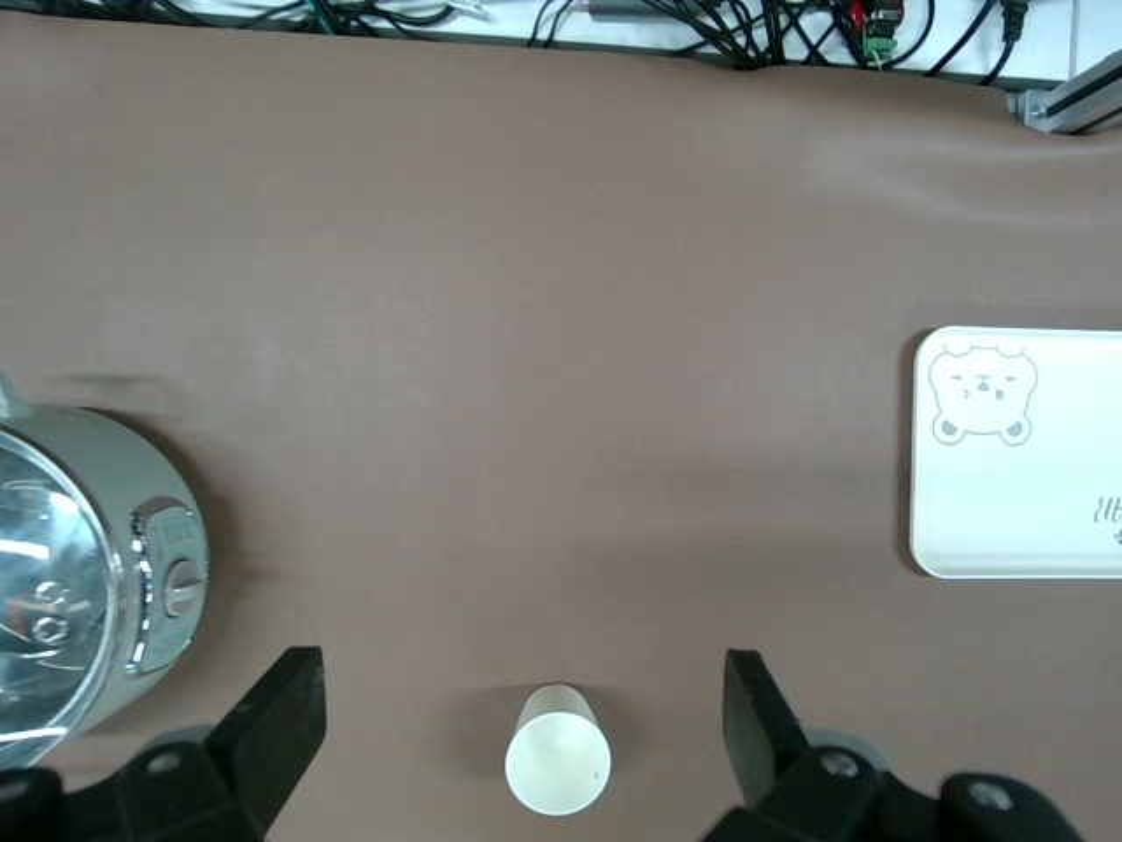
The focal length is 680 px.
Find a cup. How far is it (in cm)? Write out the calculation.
Pixel: (558, 755)
Edges: (514, 735), (608, 770)
Apparent size = √((608 - 514)² + (770 - 735)²) = 100 px
Real size ≈ 7.5 cm
Depth = focal length × real size / apparent size = 680 × 7.5 / 100 = 51.0 cm
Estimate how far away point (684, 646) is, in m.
0.586
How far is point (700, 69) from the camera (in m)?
0.584
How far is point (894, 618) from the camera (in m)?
0.599
